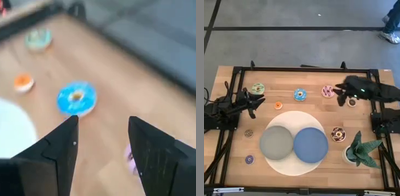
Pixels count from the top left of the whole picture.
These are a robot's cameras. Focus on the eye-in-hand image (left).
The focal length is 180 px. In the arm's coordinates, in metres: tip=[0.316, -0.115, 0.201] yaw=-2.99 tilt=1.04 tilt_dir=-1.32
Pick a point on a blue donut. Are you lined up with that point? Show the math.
Blue donut: at (76, 99)
Going straight down, the gripper lands at: (118, 194)
Error right in the picture ≈ -0.065 m
Error up in the picture ≈ 0.176 m
Picture right, in the arm's axes = (cos(yaw), sin(yaw)) = (cos(-2.99), sin(-2.99)) = (-0.989, -0.151)
Picture up, in the arm's axes = (-sin(yaw), cos(yaw)) = (0.151, -0.989)
Move = error right × picture right + error up × picture up = -0.065 × (-0.989, -0.151) + 0.176 × (0.151, -0.989) = (0.091, -0.164) m
New position = tip + move = (0.316, -0.115) + (0.091, -0.164) = (0.407, -0.279) m
Distance to move = √(0.091² + (-0.164)²) = 0.188 m
Lined up (within 0.02 m)? 0.188 ≥ 0.02, so no
